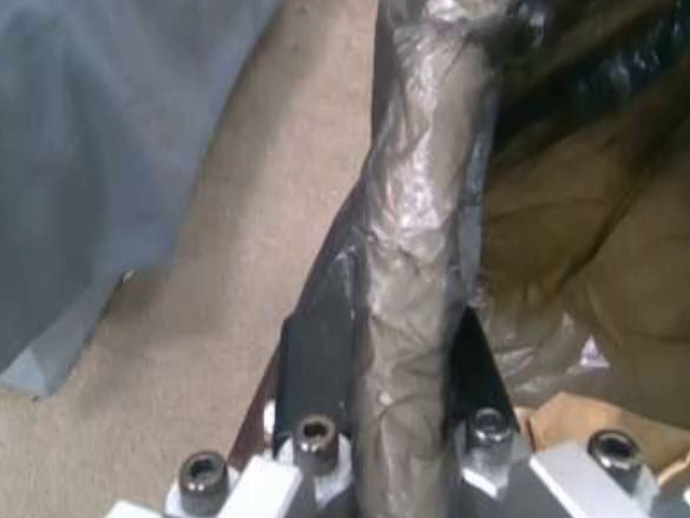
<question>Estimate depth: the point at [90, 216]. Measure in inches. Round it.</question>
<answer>13</answer>
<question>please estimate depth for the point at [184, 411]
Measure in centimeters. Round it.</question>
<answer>49</answer>
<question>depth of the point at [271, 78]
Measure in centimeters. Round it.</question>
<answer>74</answer>
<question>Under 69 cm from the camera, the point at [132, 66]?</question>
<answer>yes</answer>
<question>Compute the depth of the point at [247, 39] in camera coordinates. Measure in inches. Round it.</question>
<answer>21</answer>
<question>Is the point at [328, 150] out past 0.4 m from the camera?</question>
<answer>yes</answer>
